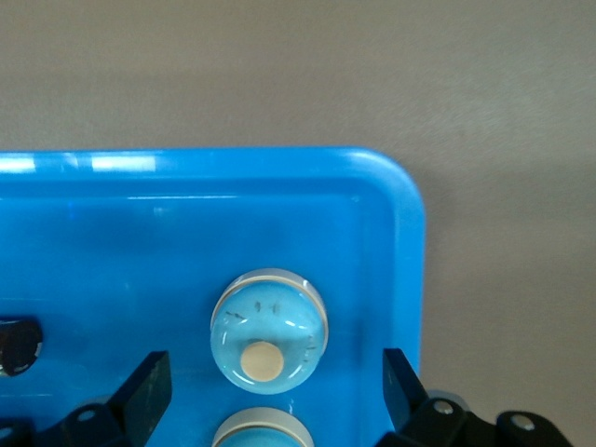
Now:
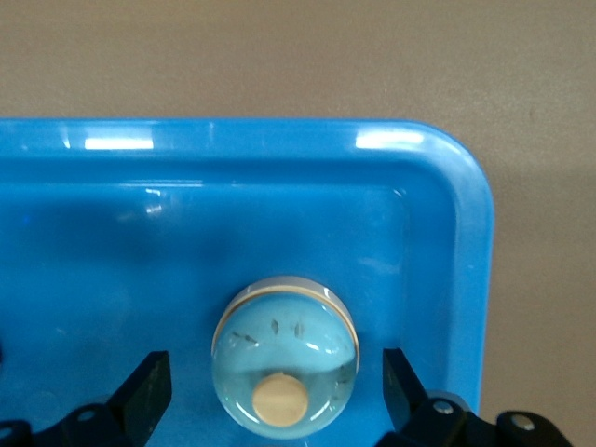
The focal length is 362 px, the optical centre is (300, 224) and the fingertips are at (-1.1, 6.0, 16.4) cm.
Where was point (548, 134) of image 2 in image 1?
[476, 151]
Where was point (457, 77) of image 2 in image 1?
[402, 107]
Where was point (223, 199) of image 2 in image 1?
[218, 208]
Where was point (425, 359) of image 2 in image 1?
[378, 333]
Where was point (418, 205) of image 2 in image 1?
[369, 211]
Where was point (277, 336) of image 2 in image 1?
[259, 314]
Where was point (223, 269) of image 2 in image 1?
[219, 263]
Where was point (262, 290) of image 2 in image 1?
[249, 279]
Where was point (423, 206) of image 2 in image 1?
[374, 211]
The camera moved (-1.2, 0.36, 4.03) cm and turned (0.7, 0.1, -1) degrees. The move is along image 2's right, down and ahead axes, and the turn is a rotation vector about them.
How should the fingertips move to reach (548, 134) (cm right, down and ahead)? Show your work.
Match in image 1: (476, 151)
Lens distortion: small
With the camera's turn undone = (476, 151) rotated by (-0.7, -0.1, 1) degrees = (476, 159)
Disparity in x = 476 - 548 = -72 px
Pixels from centre = 476 - 300 = 176 px
Depth = (focal length * move right - pixels from centre * move ahead) / disparity = (362 * (-1.2) - 176 * 4.03) / (-72) = (-434.4 - 709.28) / (-72) = -1143.68 / (-72) = 15.9 cm
Right of the camera ≈ 11.1 cm
Down from the camera ≈ -4.0 cm
From the fingertips = (right, down, depth) - fingertips = (11.1, -4.0, 15.9) - (-1.1, 6.0, 16.4) = (12.2, -10.0, -0.5) cm
Would closing now pinch that exact spot? no
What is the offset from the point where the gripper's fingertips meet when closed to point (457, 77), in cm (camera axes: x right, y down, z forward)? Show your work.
Match in image 1: (402, 107)
Lens distortion: small
With the camera's turn undone = (402, 107) rotated by (-0.7, -0.1, 1) degrees = (403, 114)
Disparity in x = 403 - 457 = -54 px
Pixels from centre = 403 - 300 = 103 px
Depth = (focal length * move right - pixels from centre * move ahead) / disparity = (362 * (-1.2) - 103 * 4.03) / (-54) = (-434.4 - 415.09) / (-54) = -849.49 / (-54) = 15.7 cm
Right of the camera ≈ 6.9 cm
Down from the camera ≈ -6.5 cm
From the fingertips = (right, down, depth) - fingertips = (6.9, -6.5, 15.7) - (-1.1, 6.0, 16.4) = (8.0, -12.5, -0.7) cm
Would closing now pinch that exact spot? no
